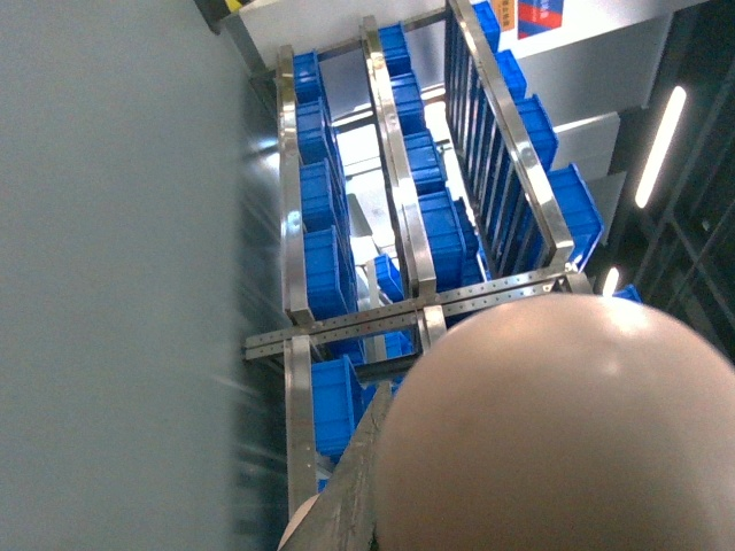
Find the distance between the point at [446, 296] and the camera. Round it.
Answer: 195 cm
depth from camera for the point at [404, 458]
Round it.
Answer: 7 cm
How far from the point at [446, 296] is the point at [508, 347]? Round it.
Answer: 190 cm
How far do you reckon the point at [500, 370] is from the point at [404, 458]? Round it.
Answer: 2 cm
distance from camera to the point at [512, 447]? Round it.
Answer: 6 cm
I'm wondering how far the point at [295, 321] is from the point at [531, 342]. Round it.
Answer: 198 cm
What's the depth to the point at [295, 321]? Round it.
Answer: 201 cm
